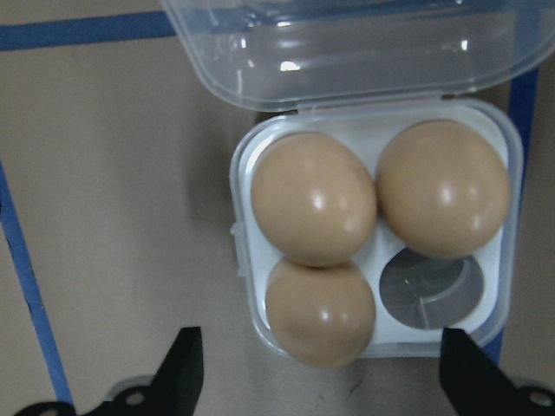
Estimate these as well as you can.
- What's the minimum gripper opening that fits around the brown egg at [442, 181]? Tell me briefly.
- Something like 0.044 meters.
- What is the depth value of the brown egg at [442, 181]? Tell me briefly.
- About 0.123 meters.
- please estimate depth for the egg tray at [413, 309]
Tell me briefly.
- 0.185 meters from the camera.
